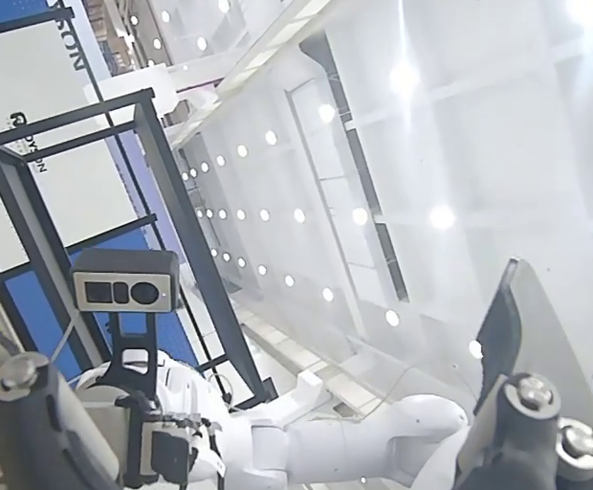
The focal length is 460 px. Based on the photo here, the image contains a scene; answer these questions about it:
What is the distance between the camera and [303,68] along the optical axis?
618.9cm

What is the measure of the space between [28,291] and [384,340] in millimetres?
4749

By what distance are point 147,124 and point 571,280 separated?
4.787 m

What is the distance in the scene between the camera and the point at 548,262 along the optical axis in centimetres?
472.8

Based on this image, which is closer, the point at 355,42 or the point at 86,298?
the point at 86,298

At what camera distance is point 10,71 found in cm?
275.6

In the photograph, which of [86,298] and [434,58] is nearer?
[86,298]

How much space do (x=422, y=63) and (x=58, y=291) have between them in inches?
201.30

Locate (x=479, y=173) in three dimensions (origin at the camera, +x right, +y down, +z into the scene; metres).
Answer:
(1.993, -0.775, 5.008)

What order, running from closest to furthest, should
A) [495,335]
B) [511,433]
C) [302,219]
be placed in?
[511,433], [495,335], [302,219]

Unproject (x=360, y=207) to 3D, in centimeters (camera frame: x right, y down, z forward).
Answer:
(84.6, -50.3, 614.7)

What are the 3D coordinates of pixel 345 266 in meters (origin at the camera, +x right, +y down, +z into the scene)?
(0.703, 0.308, 6.602)

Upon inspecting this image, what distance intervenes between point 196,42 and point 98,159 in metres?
3.789

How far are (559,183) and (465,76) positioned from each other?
149.4 cm

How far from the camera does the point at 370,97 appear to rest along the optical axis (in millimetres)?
5787

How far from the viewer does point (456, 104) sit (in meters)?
5.009

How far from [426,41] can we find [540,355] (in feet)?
18.745

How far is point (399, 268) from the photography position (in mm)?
5949

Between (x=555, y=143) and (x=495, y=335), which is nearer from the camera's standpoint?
(x=495, y=335)

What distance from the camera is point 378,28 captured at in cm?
546.9

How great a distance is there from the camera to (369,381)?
6.534m

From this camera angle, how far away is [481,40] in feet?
15.610

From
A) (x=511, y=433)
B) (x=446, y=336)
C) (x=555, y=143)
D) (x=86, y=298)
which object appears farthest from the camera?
(x=446, y=336)
